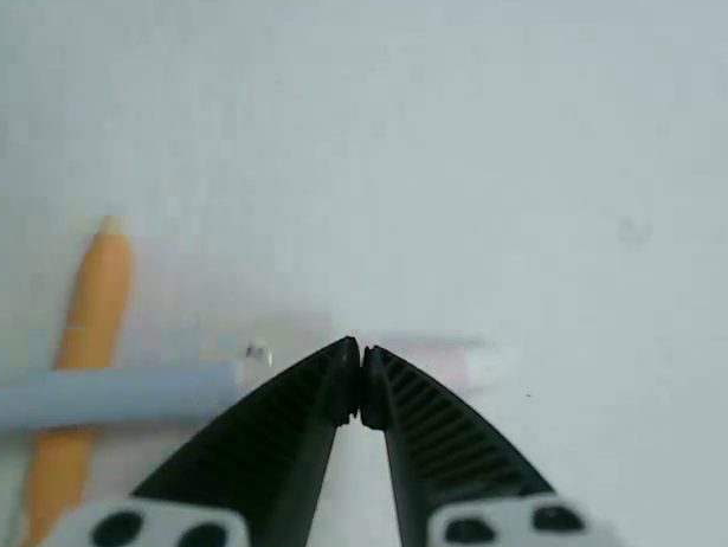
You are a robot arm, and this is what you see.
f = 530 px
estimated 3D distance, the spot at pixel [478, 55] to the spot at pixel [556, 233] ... 69mm
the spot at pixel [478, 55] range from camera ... 186mm
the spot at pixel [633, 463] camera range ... 187mm
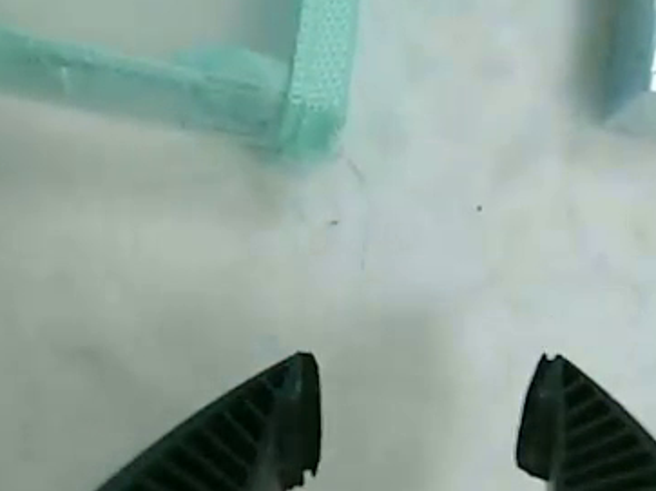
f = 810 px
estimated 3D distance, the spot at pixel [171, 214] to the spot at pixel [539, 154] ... 89mm
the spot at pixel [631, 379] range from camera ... 190mm
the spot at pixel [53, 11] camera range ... 193mm
